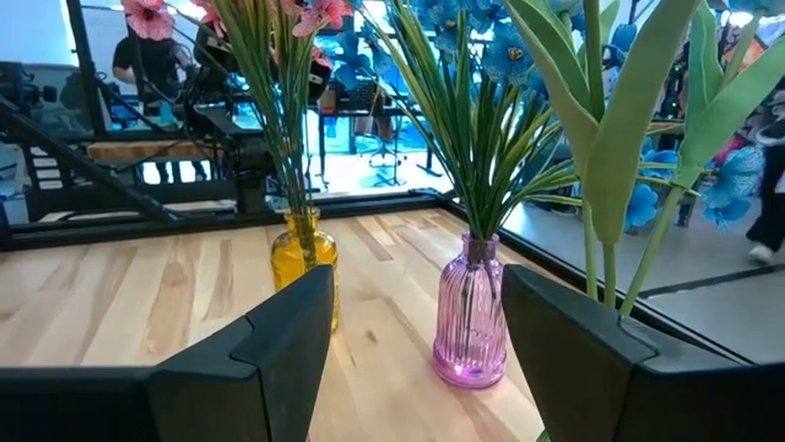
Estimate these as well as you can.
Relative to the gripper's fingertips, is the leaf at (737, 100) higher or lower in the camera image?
Higher.

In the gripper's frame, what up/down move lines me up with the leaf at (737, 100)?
Up by 43 mm.

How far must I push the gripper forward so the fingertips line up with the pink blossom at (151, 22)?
233 mm.

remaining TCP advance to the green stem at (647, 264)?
86 mm.

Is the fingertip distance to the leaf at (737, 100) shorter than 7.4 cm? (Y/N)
N.

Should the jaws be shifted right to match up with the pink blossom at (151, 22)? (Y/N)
N.

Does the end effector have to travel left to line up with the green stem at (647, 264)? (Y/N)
N.

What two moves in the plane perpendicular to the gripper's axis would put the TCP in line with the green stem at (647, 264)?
Right by 121 mm, down by 38 mm.

